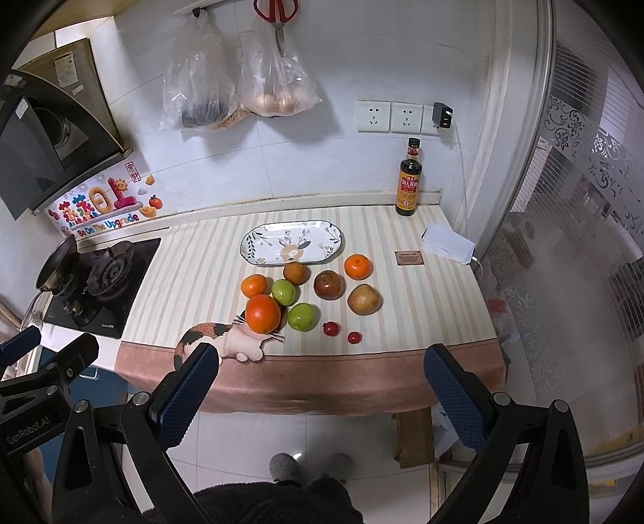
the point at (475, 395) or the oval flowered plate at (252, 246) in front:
The point at (475, 395)
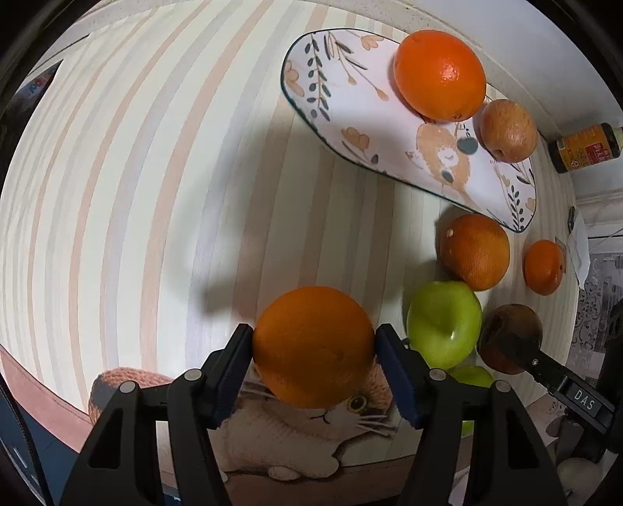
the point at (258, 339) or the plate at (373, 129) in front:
The point at (258, 339)
